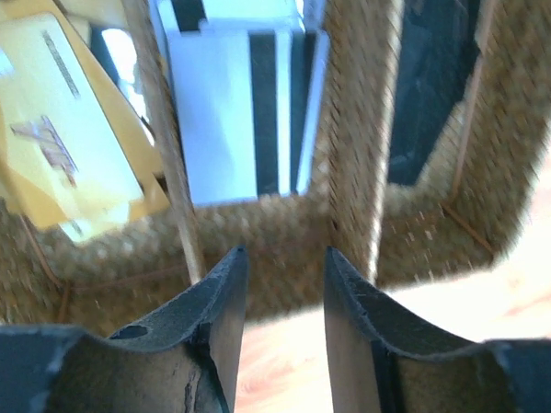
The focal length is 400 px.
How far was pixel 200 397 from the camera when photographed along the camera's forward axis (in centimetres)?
7.0

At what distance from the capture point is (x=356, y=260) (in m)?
0.21

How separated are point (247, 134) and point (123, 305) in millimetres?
114

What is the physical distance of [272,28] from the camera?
175 millimetres

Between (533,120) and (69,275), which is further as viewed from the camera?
(69,275)

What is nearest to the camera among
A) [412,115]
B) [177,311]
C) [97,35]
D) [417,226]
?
[177,311]

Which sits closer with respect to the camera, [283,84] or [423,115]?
[283,84]

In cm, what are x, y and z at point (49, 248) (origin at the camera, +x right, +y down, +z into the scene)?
(-12.0, 2.2, 21.3)

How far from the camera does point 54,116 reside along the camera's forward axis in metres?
0.17

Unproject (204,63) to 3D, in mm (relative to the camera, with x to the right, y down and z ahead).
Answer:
(-31, -63, 178)

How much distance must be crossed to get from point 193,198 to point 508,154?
166 mm

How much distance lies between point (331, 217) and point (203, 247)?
3.09 inches

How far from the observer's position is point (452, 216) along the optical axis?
253 mm

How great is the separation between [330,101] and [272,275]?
10.0cm

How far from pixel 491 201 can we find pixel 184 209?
0.17 m

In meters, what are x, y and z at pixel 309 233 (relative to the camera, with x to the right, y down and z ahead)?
(0.021, 0.017, 0.248)

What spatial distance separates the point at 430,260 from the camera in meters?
0.22

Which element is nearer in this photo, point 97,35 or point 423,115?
point 97,35

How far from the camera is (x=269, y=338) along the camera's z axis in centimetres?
29.9

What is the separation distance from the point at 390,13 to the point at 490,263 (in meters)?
0.15

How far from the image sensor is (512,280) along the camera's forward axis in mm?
332

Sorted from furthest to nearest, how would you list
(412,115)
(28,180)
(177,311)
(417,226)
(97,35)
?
(417,226), (412,115), (28,180), (97,35), (177,311)

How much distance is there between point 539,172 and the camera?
0.18 m
